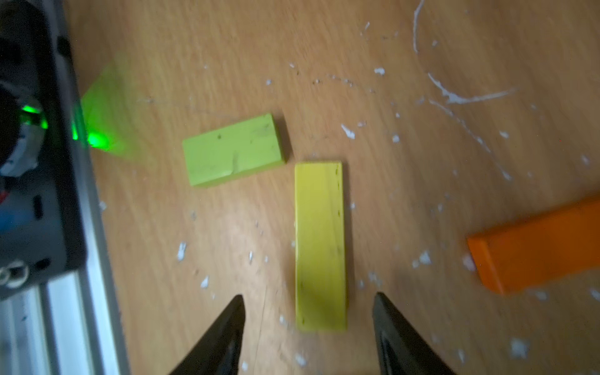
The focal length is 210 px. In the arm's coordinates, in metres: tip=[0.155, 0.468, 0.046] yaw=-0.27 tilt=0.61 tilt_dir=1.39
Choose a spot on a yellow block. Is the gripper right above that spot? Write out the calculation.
Yellow block: at (320, 243)
Spot straight below the gripper: (306, 289)
Offset right in the image ≈ 0.007 m
Offset up in the image ≈ 0.023 m
Image right, in the arm's axes = (cos(yaw), sin(yaw)) = (cos(-0.27), sin(-0.27)) = (0.964, -0.267)
Image up, in the arm's axes = (-sin(yaw), cos(yaw)) = (0.267, 0.964)
Move = offset right × image right + offset up × image up = 0.007 × (0.964, -0.267) + 0.023 × (0.267, 0.964) = (0.013, 0.020) m
Goal = tip + move = (0.155, 0.468) + (0.013, 0.020) = (0.168, 0.488) m
Length of the move = √(0.013² + 0.020²) = 0.024 m
Lined up (within 0.02 m)? 0.024 ≥ 0.02, so no
